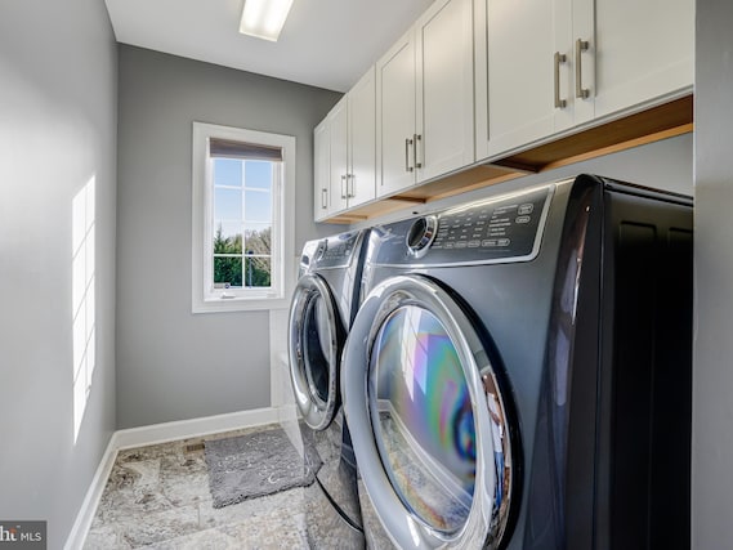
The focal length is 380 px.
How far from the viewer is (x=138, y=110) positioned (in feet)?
8.29

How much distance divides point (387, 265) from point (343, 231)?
225cm

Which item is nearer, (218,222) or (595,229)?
(595,229)

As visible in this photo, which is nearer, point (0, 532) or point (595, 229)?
point (595, 229)

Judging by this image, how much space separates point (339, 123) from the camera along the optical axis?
2.56m

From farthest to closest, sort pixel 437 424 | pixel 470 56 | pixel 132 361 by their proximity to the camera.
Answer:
1. pixel 132 361
2. pixel 470 56
3. pixel 437 424

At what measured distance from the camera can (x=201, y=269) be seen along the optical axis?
272 cm

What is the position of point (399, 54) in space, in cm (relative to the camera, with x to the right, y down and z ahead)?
(17, -110, 189)

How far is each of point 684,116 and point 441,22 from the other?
1014 mm

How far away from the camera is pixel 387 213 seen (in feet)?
8.77

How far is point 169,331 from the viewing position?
2.63 metres

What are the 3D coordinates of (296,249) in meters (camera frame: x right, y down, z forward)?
(-0.55, -0.21, 3.01)

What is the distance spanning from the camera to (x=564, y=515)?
19.5 inches

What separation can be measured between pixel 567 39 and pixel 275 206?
232 centimetres

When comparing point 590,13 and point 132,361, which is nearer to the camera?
point 590,13

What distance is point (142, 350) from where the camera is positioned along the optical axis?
2.55 m

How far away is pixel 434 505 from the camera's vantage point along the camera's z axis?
75cm

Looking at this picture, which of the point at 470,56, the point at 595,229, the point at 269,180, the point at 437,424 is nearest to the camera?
the point at 595,229

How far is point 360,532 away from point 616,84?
1352 mm

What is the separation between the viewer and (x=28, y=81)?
1090 millimetres

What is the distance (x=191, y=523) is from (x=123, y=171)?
2.12 m

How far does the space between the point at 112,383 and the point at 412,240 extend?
2432mm

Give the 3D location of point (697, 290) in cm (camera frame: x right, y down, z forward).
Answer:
(43, 2, 48)
